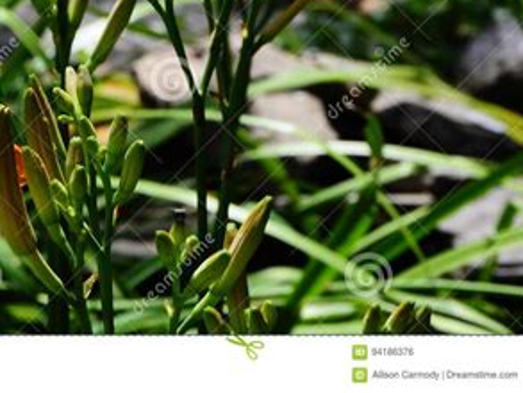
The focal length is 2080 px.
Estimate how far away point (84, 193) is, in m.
0.940
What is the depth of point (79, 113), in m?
0.960
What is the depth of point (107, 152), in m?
0.957
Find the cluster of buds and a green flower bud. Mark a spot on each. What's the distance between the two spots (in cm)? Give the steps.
Cluster of buds: at (61, 174), depth ≈ 96.8 cm
Green flower bud: at (8, 188), depth ≈ 93.5 cm
Offset across the image ≈ 2.4 cm
Depth offset = 96.8 - 93.5 = 3.3 cm
Distance = sqrt(offset across the image^2 + depth offset^2) = sqrt(2.4^2 + 3.3^2) = 4.1 cm
